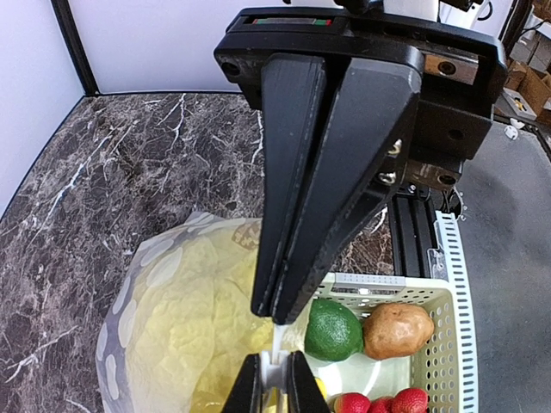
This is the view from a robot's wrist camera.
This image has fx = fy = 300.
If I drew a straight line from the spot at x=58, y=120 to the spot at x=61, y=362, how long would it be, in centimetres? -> The distance is about 57.1 cm.
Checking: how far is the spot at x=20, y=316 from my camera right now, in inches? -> It's about 12.6 in away.
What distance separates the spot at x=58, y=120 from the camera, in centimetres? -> Roughly 58.4 cm.
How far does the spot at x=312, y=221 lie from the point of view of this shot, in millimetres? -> Its depth is about 76 mm.
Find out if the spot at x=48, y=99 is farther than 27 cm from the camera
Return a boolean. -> True
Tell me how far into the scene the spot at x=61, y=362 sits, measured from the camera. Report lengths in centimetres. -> It's 29.2 cm away.
